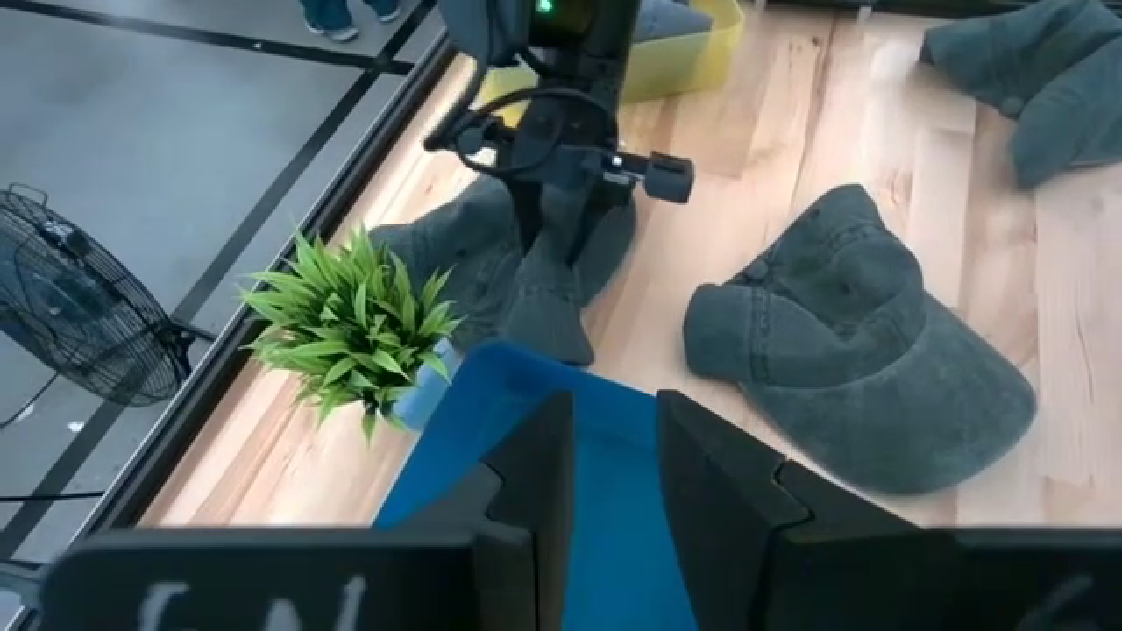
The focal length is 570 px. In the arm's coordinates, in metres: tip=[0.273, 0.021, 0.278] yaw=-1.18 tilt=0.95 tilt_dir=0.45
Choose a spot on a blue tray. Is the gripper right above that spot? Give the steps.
Blue tray: pixel (624, 595)
Going straight down, the gripper lands at: (626, 620)
Error right in the image ≈ 0.000 m
Error up in the image ≈ 0.015 m
Image right, in the arm's axes = (cos(yaw), sin(yaw)) = (cos(-1.18), sin(-1.18)) = (0.381, -0.925)
Image up, in the arm's axes = (-sin(yaw), cos(yaw)) = (0.925, 0.381)
Move = error right × image right + error up × image up = 0.000 × (0.381, -0.925) + 0.015 × (0.925, 0.381) = (0.014, 0.006) m
Target = tip + move = (0.273, 0.021) + (0.014, 0.006) = (0.287, 0.027) m
Length of the move = √(0.014² + 0.006²) = 0.015 m
Lined up (within 0.02 m)? 0.015 < 0.02, so yes
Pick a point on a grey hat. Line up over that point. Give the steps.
Grey hat: pixel (519, 295)
Going straight down, the gripper lands at: (626, 620)
Error right in the image ≈ -0.067 m
Error up in the image ≈ 0.217 m
Image right, in the arm's axes = (cos(yaw), sin(yaw)) = (cos(-1.18), sin(-1.18)) = (0.381, -0.925)
Image up, in the arm's axes = (-sin(yaw), cos(yaw)) = (0.925, 0.381)
Move = error right × image right + error up × image up = -0.067 × (0.381, -0.925) + 0.217 × (0.925, 0.381) = (0.175, 0.145) m
Target = tip + move = (0.273, 0.021) + (0.175, 0.145) = (0.448, 0.166) m
Length of the move = √(0.175² + 0.145²) = 0.227 m
Lined up to begin with (within 0.02 m)? 0.227 ≥ 0.02, so no
